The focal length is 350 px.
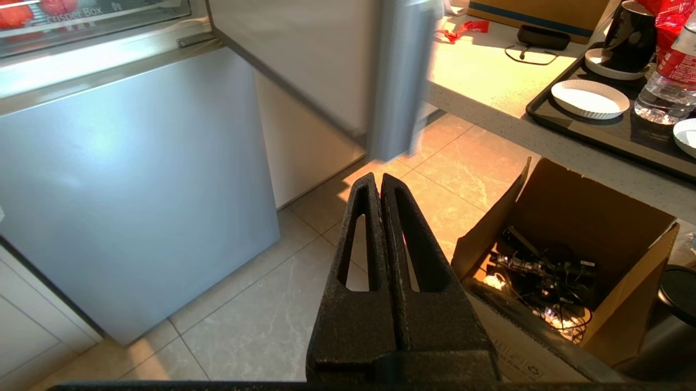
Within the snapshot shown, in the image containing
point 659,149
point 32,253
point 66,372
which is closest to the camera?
point 659,149

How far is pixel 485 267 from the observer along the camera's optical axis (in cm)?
129.7

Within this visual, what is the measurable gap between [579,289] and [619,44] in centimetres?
89.6

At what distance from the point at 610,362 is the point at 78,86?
4.357 feet

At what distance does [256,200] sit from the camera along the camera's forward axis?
1.169m

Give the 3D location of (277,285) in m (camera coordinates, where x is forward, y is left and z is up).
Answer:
(1.267, 0.248, -0.329)

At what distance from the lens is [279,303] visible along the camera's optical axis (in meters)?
1.219

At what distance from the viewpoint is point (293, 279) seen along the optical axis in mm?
1290

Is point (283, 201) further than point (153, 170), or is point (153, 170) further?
point (283, 201)

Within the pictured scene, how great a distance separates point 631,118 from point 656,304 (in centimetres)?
73.4

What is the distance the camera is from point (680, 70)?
0.468m

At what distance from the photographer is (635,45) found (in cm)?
58.8

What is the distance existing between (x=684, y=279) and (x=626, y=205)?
0.822 ft

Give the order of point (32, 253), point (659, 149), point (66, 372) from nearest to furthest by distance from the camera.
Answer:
point (659, 149) < point (32, 253) < point (66, 372)

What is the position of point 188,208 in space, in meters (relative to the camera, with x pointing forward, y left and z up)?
(0.988, 0.441, -0.038)

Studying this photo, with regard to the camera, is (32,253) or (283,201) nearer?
(32,253)

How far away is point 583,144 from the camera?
1.545 ft

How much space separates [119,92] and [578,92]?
33.70 inches

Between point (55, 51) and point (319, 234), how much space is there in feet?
3.237

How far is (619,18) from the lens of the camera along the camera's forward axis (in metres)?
0.589

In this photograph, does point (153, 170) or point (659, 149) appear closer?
point (659, 149)

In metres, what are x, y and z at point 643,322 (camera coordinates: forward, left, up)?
(0.825, -0.714, -0.307)

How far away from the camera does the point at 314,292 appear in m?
1.249
